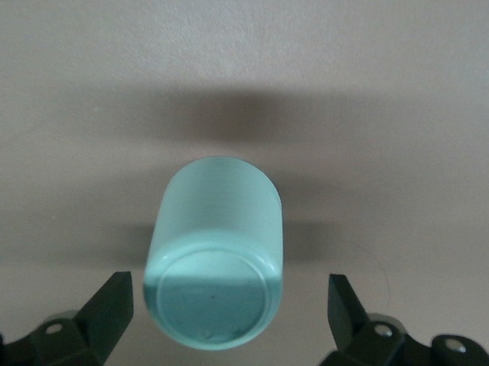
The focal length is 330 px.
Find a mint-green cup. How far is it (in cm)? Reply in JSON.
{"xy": [212, 284], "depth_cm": 13.2}
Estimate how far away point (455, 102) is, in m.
0.207
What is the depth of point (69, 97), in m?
0.192
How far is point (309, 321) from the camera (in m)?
0.242
